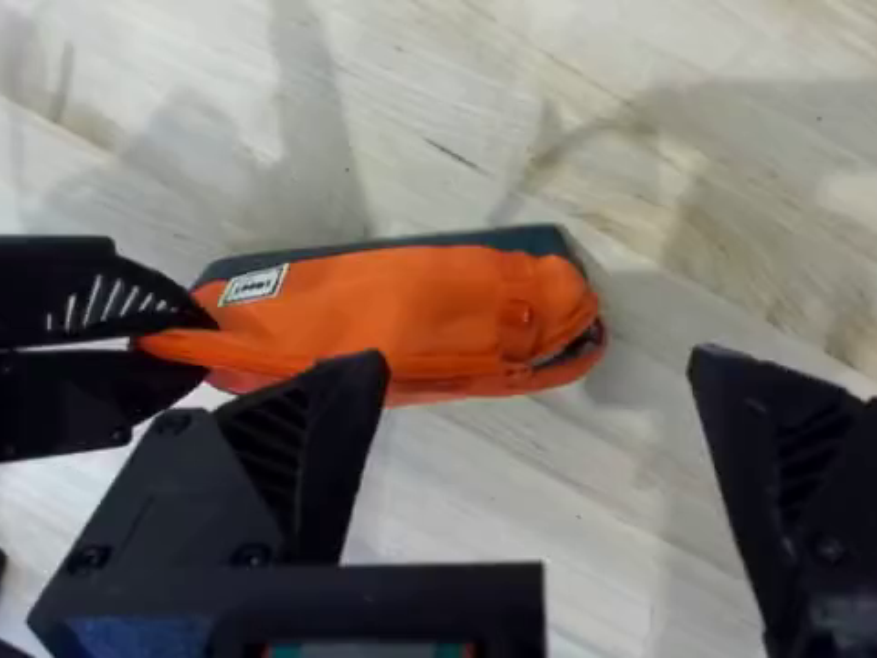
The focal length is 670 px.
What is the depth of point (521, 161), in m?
0.344
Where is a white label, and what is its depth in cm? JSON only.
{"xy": [251, 286], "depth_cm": 33.2}
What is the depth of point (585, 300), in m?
0.298
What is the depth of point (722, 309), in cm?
34.8
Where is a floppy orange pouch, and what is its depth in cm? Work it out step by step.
Pixel: (470, 304)
Edges: (142, 347), (598, 302)
Span in pixels = √((598 - 142)² + (347 - 302)²) = 458 px
Actual span ≈ 20.2 cm
Distance = focal length × actual span / span in pixels = 670 × 20.2 / 458 = 29.6 cm
